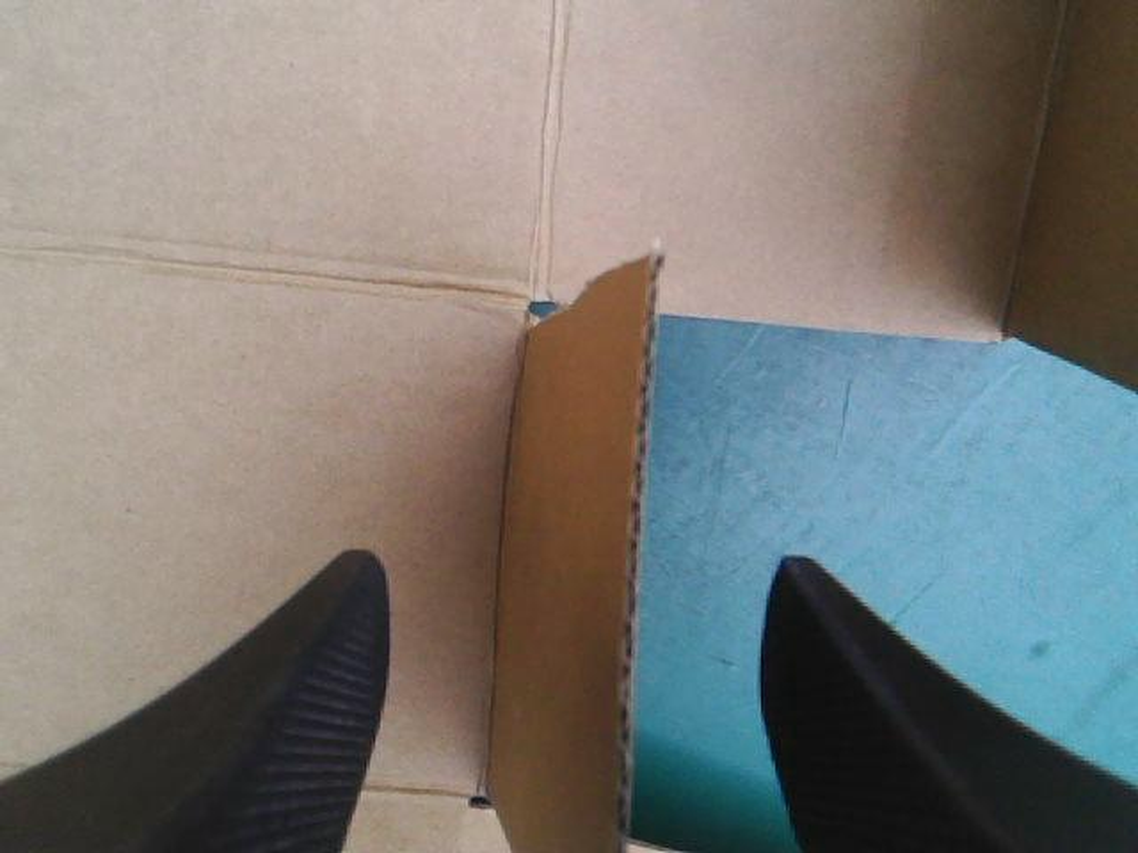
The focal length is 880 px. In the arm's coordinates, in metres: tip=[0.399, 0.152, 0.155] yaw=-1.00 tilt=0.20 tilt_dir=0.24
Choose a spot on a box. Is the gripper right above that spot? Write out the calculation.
Box: pixel (287, 221)
Where the gripper would land: (576, 616)
Error right in the picture ≈ -0.055 m
Error up in the picture ≈ 0.053 m
Picture right, in the arm's axes = (cos(yaw), sin(yaw)) = (cos(-1.00), sin(-1.00)) = (0.540, -0.841)
Picture up, in the arm's axes = (-sin(yaw), cos(yaw)) = (0.841, 0.540)
Move = error right · picture right + error up · picture up = -0.055 · (0.540, -0.841) + 0.053 · (0.841, 0.540) = (0.015, 0.075) m
New position = tip + move = (0.399, 0.152) + (0.015, 0.075) = (0.414, 0.227) m
Length of the move = √(0.015² + 0.075²) = 0.076 m
Lined up (within 0.02 m)? 0.076 ≥ 0.02, so no
